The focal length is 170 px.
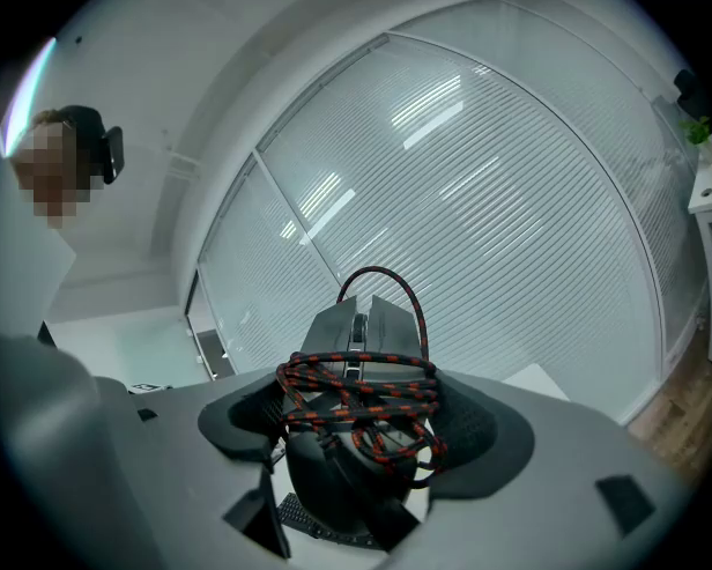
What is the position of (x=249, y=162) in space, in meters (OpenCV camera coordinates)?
(-0.725, -0.829, 0.921)

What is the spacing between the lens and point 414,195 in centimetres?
56.1

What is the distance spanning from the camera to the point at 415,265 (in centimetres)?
57.8

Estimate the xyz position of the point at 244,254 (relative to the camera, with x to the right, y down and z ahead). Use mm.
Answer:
(-706, -189, 984)

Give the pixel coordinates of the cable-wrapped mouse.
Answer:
(355, 334)

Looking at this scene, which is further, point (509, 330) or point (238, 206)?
point (238, 206)

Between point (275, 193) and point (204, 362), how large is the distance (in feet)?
6.71

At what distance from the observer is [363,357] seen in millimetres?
95

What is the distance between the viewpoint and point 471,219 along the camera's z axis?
48.9 centimetres

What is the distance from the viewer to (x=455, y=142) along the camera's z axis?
474 mm

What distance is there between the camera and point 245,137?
3.039 ft

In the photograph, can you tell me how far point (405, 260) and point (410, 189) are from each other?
26.3 centimetres

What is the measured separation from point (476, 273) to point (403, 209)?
1.080ft

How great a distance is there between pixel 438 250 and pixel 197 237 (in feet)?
6.30

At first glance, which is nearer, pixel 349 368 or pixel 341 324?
pixel 349 368

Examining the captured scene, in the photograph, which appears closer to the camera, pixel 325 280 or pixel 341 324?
pixel 341 324

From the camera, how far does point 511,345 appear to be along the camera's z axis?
1.470 feet

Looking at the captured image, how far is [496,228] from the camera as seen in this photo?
45.7 centimetres
